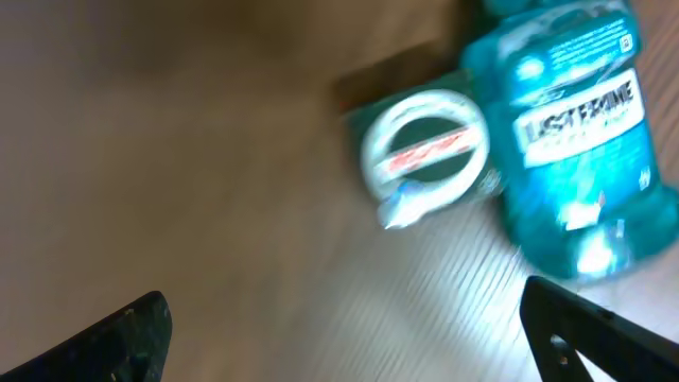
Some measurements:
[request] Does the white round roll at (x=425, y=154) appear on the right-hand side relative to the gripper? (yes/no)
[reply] Yes
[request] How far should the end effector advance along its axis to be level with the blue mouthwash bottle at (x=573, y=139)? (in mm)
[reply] 90 millimeters
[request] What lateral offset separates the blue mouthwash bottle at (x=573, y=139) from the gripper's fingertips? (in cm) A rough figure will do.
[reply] Right: 11 centimeters
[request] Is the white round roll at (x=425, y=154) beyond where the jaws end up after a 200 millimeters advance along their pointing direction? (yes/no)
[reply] No
